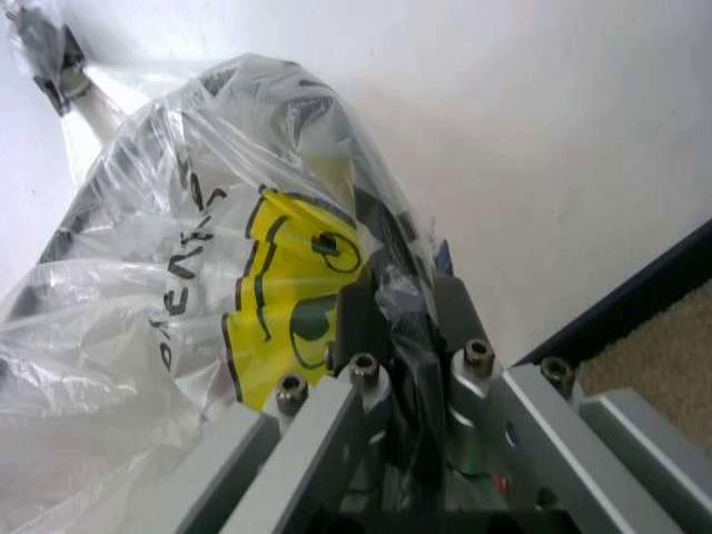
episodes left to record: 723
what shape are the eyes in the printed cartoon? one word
oval
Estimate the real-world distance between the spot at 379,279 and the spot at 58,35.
approximately 39.6 cm
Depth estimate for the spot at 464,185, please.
approximately 39.0 cm
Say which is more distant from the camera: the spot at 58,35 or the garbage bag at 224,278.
the spot at 58,35
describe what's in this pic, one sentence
A gripper pinches a thin translucent plastic bag with a yellow cartoon face and black lettering on it, over a white surface with brown carpet at the right edge.
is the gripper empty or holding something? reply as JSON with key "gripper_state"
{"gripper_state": "holding something"}
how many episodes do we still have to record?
723 episodes left
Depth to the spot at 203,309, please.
approximately 15.6 cm
